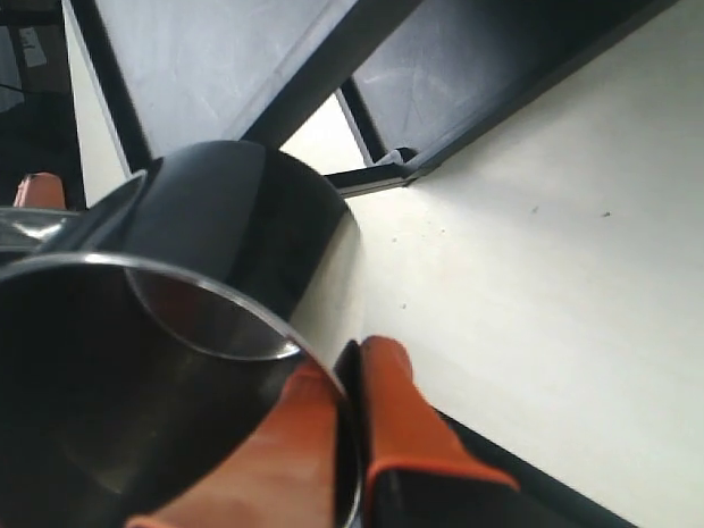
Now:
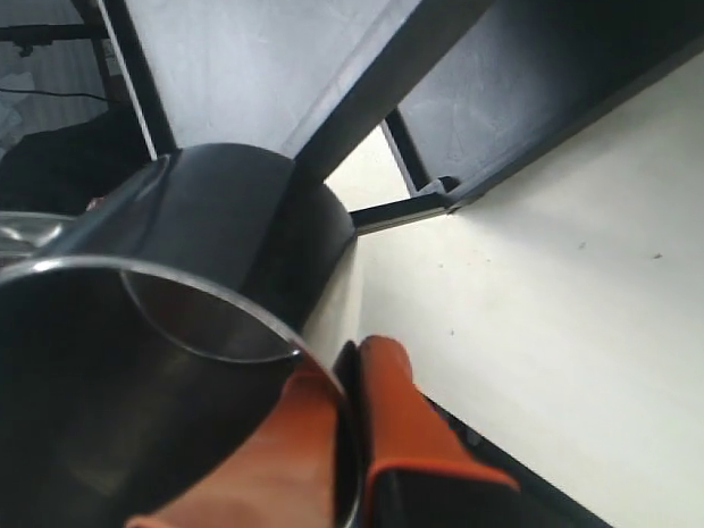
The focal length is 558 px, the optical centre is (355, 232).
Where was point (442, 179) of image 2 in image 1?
[400, 150]
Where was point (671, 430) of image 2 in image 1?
[617, 384]
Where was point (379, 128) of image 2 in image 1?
[334, 98]
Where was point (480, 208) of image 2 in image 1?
[436, 178]
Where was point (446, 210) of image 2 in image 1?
[403, 181]
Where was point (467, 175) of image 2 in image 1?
[425, 145]
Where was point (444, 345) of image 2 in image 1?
[396, 319]
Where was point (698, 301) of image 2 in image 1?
[644, 257]
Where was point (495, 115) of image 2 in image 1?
[454, 84]
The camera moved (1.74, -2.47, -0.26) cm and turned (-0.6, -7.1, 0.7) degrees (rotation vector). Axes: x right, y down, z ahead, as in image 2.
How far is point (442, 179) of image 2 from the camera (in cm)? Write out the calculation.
Match in image 1: (400, 150)
Lens distortion: small
With the camera's turn undone = (400, 150) rotated by (0.6, 7.1, -0.7) degrees = (470, 142)
Parallax in y = 142 - 179 = -37 px
Pixels from centre = 142 - 232 = -90 px
Depth = (focal length * move down - pixels from centre * move ahead) / parallax = (558 * (-2.47) - (-90) * (-0.26)) / (-37) = (-1378.26 - 23.4) / (-37) = -1401.66 / (-37) = 37.9 cm
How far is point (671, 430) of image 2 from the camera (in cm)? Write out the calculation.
Match in image 1: (617, 384)
Lens distortion: small
With the camera's turn undone = (617, 384) rotated by (0.6, 7.1, -0.7) degrees = (708, 384)
Parallax in y = 384 - 430 = -46 px
Pixels from centre = 384 - 232 = 152 px
Depth = (focal length * move down - pixels from centre * move ahead) / parallax = (558 * (-2.47) - 152 * (-0.26)) / (-46) = (-1378.26 - (-39.52)) / (-46) = -1338.74 / (-46) = 29.1 cm
